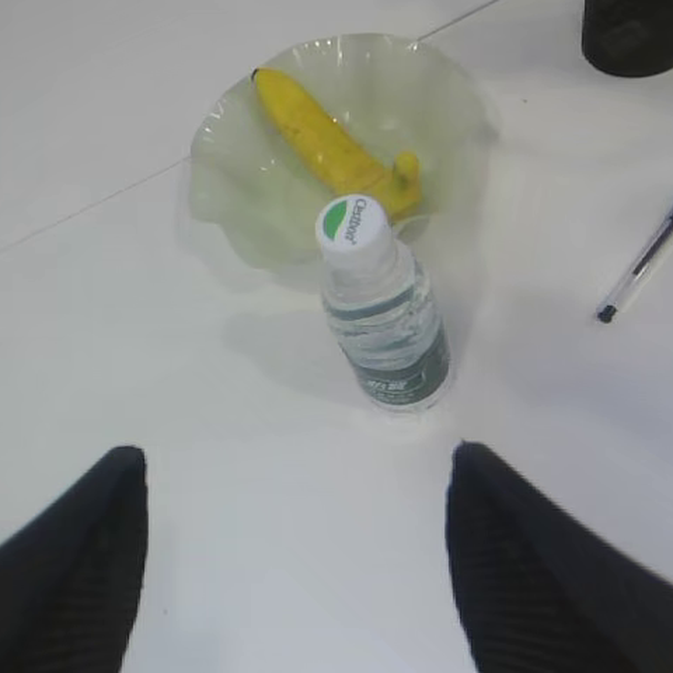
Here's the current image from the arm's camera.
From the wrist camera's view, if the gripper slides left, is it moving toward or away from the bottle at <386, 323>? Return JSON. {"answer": "away from"}
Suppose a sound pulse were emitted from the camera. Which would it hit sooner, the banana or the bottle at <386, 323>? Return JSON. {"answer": "the bottle"}
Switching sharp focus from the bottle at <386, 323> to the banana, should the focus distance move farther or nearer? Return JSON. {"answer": "farther"}
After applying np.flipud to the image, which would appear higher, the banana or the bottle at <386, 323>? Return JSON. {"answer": "the bottle"}
